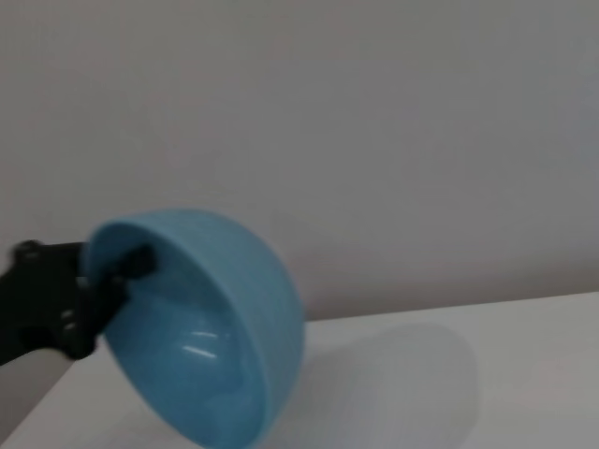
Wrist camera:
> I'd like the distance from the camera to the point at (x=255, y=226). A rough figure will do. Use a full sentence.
The range from the camera to the point at (x=255, y=226) is 584 mm.
